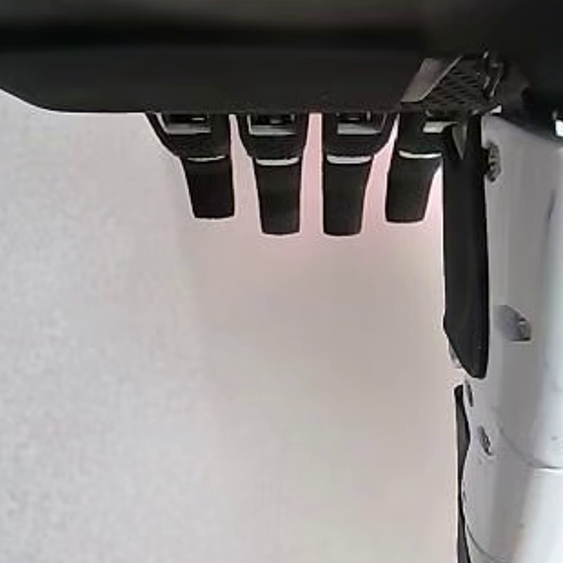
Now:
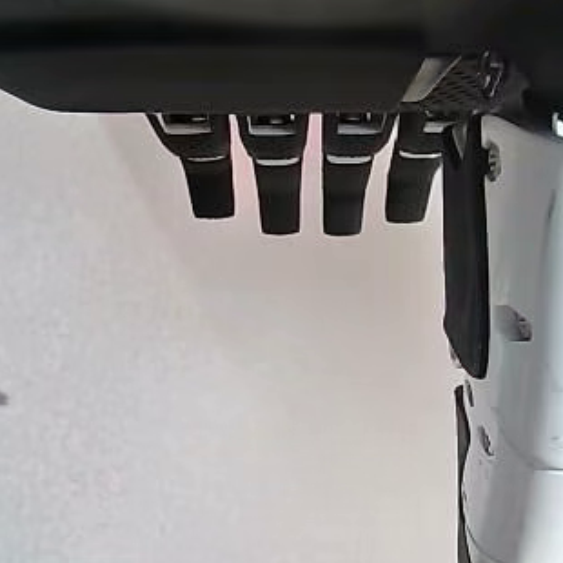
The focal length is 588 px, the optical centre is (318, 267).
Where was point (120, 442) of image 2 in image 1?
[76, 468]
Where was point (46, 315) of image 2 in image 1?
[45, 312]
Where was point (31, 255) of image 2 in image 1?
[50, 248]
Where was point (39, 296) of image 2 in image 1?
[44, 292]
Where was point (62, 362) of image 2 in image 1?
[45, 365]
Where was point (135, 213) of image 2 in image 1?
[163, 238]
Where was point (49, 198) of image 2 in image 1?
[86, 200]
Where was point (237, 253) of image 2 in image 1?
[250, 307]
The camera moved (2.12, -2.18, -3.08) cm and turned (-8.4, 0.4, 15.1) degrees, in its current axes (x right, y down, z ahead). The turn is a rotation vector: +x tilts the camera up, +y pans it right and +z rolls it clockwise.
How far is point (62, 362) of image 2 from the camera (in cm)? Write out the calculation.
Match in image 1: (45, 365)
Lens distortion: small
Without the rotation = (45, 365) rotated by (8.4, -0.4, -15.1) degrees = (69, 346)
Parallax in y = 346 - 362 = -16 px
Pixels from centre = 346 - 267 = 79 px
Depth = (focal length × move down - pixels from centre × move ahead) / parallax = (588 × (-2.18) - 79 × (-3.08)) / (-16) = (-1281.84 - (-243.32)) / (-16) = -1038.52 / (-16) = 64.9 cm
